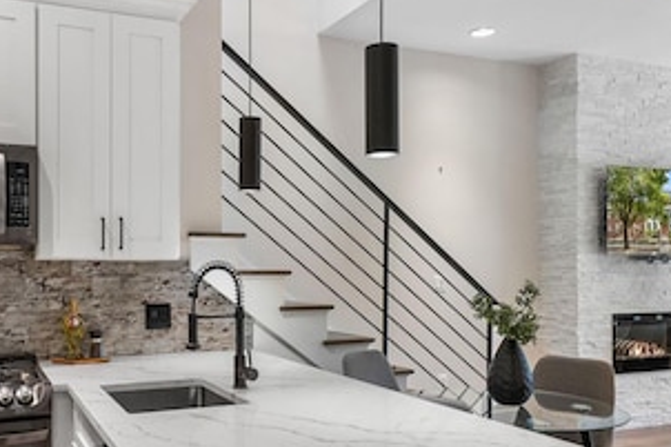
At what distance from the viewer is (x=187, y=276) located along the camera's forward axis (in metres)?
3.35

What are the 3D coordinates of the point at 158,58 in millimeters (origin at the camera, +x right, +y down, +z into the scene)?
(-828, -757, 3054)

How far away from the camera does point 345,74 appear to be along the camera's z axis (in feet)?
17.2

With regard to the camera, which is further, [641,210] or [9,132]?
[641,210]

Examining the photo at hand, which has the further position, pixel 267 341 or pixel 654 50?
pixel 654 50

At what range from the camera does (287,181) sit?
191 inches

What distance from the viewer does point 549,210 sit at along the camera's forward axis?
19.9 feet

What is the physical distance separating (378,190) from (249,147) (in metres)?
2.23

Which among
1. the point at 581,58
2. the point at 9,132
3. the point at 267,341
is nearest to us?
the point at 9,132

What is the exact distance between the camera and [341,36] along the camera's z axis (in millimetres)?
5196

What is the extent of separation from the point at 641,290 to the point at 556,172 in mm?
1258

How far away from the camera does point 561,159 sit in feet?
19.6

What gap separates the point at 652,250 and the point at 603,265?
0.43 meters

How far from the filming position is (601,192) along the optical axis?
233 inches

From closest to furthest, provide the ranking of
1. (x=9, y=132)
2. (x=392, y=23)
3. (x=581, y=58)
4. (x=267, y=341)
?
(x=9, y=132) < (x=267, y=341) < (x=392, y=23) < (x=581, y=58)

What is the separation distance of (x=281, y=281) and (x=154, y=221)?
104 centimetres

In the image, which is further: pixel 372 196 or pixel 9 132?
pixel 372 196

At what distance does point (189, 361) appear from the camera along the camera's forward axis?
3.02 meters

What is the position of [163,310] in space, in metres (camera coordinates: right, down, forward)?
(-0.87, 0.44, 3.24)

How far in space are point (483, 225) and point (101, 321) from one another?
11.9 feet

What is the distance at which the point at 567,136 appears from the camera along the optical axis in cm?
593

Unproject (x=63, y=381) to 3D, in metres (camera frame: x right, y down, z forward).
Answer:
(-1.05, 0.61, 2.42)

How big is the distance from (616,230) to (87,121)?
4508 millimetres
